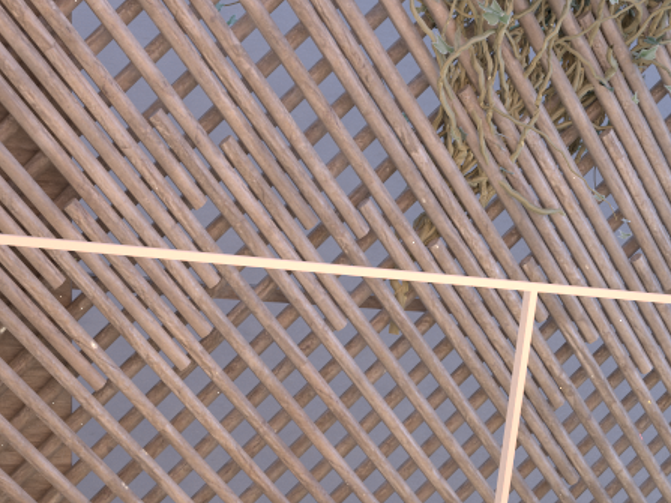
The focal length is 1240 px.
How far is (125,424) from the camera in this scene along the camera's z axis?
271cm

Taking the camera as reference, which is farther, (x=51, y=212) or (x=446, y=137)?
(x=446, y=137)

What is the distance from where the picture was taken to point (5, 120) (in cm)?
259

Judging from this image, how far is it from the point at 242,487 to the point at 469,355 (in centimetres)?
159

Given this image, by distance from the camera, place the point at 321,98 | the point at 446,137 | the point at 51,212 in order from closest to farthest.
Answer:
the point at 51,212, the point at 321,98, the point at 446,137

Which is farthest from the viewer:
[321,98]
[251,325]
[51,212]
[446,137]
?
[251,325]

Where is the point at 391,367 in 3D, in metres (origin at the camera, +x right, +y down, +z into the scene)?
(0.12, 0.25, 2.88)

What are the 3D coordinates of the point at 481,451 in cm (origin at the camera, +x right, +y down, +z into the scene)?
(53, 69, 454)

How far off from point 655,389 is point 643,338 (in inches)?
65.6

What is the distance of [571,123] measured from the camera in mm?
3026

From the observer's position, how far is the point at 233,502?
2754 millimetres

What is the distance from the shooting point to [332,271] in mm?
1295

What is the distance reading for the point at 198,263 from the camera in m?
2.69

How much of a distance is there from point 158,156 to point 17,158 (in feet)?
0.87

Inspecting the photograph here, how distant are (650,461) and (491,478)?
4.67 ft

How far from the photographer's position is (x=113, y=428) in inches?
104

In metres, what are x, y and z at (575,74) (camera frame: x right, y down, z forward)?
(0.53, -0.36, 3.01)

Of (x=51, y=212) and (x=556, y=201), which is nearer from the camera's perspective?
(x=51, y=212)

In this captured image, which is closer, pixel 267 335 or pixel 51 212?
pixel 51 212

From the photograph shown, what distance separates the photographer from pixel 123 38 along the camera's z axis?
2.60m

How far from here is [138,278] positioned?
2.64 metres

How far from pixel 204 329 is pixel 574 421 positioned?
1013 millimetres

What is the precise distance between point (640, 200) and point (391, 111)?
2.19 ft
